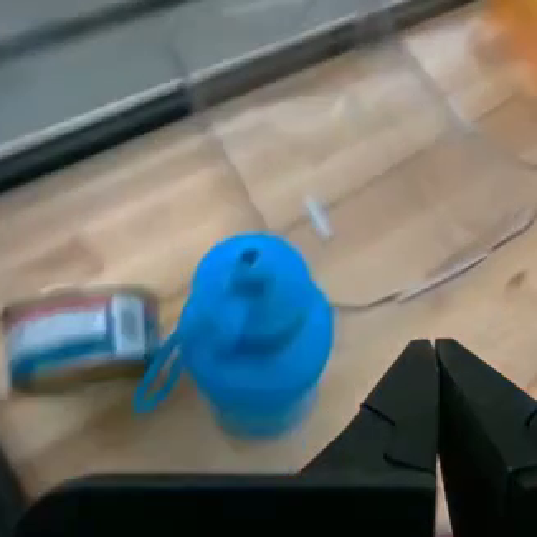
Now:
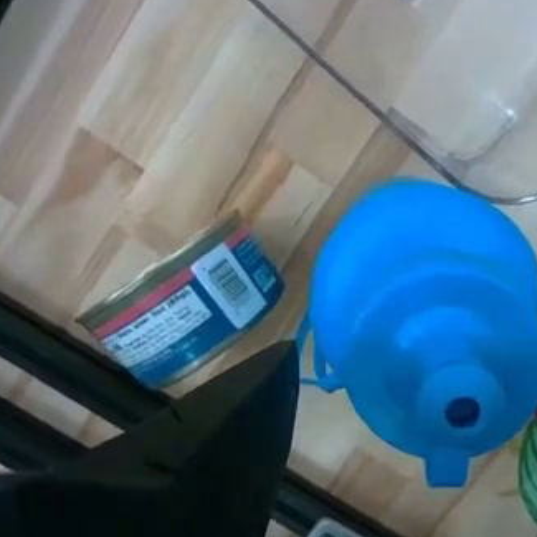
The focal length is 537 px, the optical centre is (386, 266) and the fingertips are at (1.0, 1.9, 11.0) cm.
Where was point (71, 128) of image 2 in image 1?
[72, 232]
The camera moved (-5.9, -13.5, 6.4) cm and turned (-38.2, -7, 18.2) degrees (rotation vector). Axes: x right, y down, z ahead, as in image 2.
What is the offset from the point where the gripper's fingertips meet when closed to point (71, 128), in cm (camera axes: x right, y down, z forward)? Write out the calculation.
Match in image 1: (72, 232)
Lens distortion: small
Corrected for the turn = (72, 232) rotated by (38.2, 7, -18.2) degrees = (37, -59)
Parallax in y = -59 − 128 = -187 px
Pixels from centre = -59 − 266 = -325 px
Depth = (focal length × move down − pixels from centre × move ahead) ÷ parallax = (537 × (-13.5) − (-325) × 6.4) ÷ (-187) = (-7249.5 − (-2080)) ÷ (-187) = -5169.5 ÷ (-187) = 27.6 cm
Right of the camera ≈ -16.4 cm
Down from the camera ≈ -7.2 cm
Offset = (right, down, depth) − fingertips = (-16.4, -7.2, 27.6) − (1.0, 1.9, 11.0) = (-17.4, -9.1, 16.6) cm
Is that point where the fingertips would close? no
